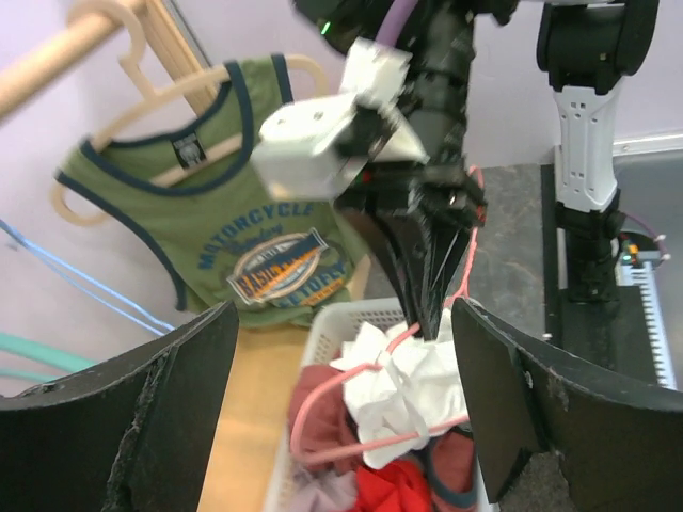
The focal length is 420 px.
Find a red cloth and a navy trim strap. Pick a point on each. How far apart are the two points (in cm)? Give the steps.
Red cloth: pixel (397, 488), depth ≈ 46.5 cm
Navy trim strap: pixel (62, 178), depth ≈ 55.7 cm
Difference in the image plane ≈ 57.1 cm
Depth difference = 55.7 - 46.5 = 9.2 cm
Straight-line distance = √(difference in the image plane² + depth difference²) = √(57.1² + 9.2²) = 57.8 cm
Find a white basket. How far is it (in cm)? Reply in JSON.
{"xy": [337, 324], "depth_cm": 68.7}
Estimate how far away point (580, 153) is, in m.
0.512
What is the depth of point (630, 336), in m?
0.589
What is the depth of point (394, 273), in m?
0.262
